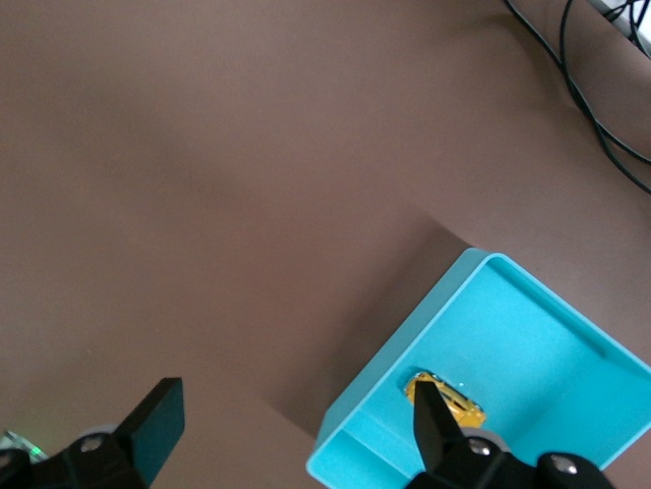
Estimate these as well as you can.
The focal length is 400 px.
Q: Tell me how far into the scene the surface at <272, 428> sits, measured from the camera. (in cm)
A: 54.7
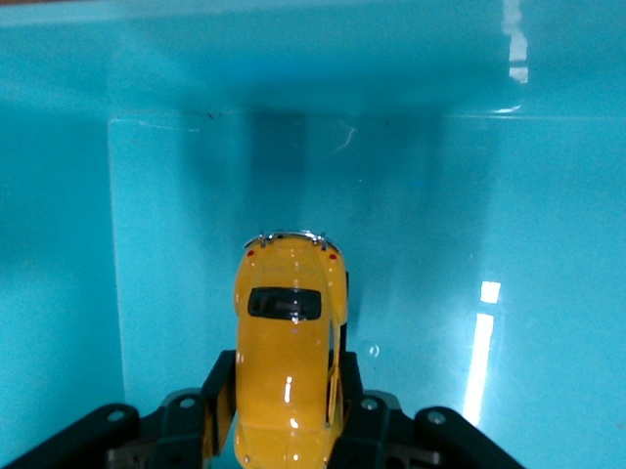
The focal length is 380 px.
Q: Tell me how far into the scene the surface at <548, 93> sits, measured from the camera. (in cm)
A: 12.4
